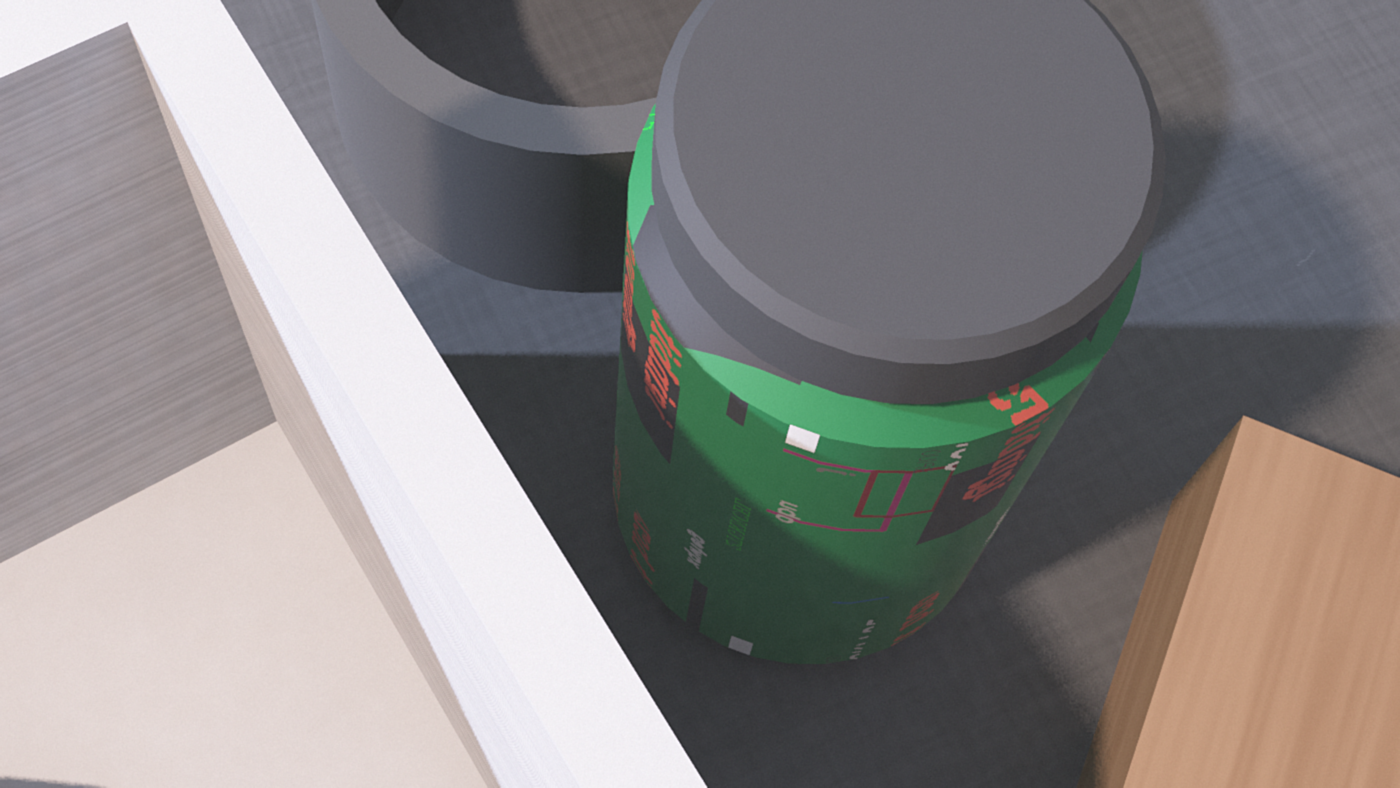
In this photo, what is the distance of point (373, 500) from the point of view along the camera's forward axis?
22.8 centimetres

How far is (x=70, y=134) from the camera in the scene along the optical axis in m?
0.222

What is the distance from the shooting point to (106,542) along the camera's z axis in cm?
30.7

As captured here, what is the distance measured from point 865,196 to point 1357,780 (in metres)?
0.126

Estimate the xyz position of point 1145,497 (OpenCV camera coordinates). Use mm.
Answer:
(79, 18, 325)

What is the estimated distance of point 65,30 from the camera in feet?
0.688

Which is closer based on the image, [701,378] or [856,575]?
[701,378]

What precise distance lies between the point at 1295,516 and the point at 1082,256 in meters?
0.099

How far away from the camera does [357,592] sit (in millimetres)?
306

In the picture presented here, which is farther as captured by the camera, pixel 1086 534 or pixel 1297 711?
pixel 1086 534

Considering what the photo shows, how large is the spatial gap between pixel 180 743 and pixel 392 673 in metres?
0.035

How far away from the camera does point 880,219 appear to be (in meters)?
0.206

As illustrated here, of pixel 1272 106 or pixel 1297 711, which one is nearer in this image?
pixel 1297 711

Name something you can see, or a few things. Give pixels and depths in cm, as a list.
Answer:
- jar (865, 300): 20.2 cm

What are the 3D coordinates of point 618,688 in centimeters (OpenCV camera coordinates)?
(-0.8, 2.9, 18.3)

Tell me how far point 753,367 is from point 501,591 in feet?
0.152

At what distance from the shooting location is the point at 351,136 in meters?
0.328

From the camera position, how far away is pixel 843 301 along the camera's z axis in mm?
202
